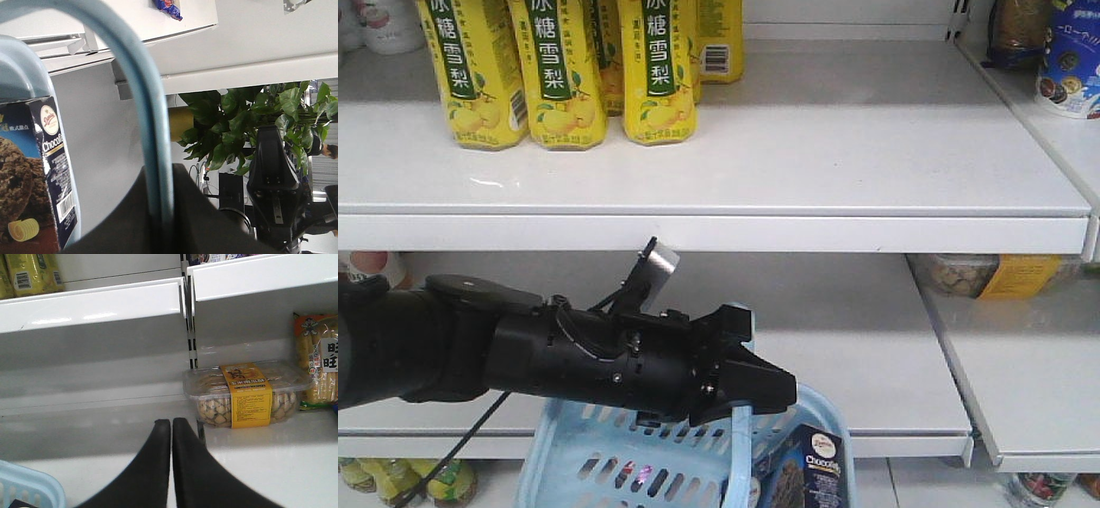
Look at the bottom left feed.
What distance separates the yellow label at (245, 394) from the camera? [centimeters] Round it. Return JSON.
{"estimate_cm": 47}

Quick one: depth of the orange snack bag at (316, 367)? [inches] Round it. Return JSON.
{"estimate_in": 21}

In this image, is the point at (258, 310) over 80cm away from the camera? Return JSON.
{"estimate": false}

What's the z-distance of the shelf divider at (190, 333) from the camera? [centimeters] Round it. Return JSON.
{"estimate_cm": 60}

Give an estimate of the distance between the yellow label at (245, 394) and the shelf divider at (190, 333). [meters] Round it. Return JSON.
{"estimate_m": 0.20}

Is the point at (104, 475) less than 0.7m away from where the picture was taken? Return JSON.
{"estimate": true}

